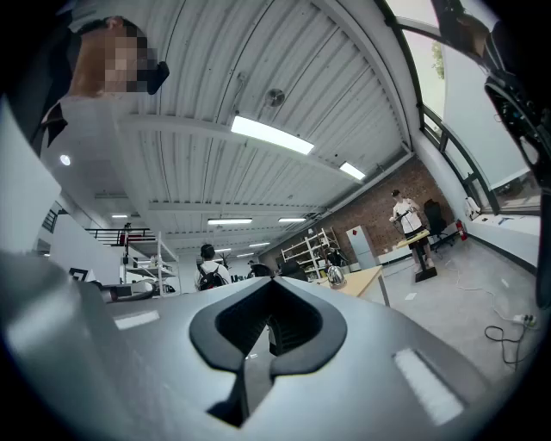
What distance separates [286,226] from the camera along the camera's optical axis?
4216 millimetres

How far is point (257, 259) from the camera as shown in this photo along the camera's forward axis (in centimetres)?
497.4

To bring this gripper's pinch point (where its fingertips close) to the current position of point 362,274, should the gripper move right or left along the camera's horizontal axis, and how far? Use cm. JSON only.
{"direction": "right", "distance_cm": 72.0}

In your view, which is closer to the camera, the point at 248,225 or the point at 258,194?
the point at 258,194

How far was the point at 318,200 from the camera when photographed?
3.457 meters

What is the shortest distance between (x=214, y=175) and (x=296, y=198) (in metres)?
1.900

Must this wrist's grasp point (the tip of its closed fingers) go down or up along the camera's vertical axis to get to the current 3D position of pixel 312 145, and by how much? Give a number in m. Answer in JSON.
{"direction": "up", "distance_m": 0.881}

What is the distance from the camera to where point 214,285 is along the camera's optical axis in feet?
3.063

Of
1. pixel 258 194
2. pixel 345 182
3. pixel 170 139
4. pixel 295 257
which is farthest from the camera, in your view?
pixel 295 257

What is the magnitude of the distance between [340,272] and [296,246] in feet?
11.322

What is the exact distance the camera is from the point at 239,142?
3.958 feet

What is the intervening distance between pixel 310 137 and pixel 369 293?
2474 mm

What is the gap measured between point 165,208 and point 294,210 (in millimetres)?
2815

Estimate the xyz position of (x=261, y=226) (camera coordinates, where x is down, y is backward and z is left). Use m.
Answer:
(0.261, -3.998, 0.516)

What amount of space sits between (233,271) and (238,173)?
356.8 cm

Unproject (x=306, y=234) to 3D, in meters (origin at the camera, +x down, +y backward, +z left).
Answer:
(0.564, -4.231, -0.952)

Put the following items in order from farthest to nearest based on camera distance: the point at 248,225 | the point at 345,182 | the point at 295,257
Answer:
the point at 295,257
the point at 248,225
the point at 345,182

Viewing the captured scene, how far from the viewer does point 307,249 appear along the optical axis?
13.546ft

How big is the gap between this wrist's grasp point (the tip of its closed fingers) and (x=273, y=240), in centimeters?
462.7

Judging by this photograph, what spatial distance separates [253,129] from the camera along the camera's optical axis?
39.98 inches

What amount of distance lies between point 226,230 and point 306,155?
2.857m

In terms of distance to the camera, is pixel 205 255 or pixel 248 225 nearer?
pixel 205 255

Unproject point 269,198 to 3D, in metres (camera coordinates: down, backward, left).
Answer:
(-0.402, -2.721, 0.189)

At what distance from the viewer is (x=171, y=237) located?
2.810m

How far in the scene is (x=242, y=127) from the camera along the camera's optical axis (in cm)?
96.0

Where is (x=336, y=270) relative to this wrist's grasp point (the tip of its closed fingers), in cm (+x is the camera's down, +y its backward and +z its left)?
(32.8, -76.2, -43.0)

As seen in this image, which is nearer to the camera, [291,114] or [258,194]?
[291,114]
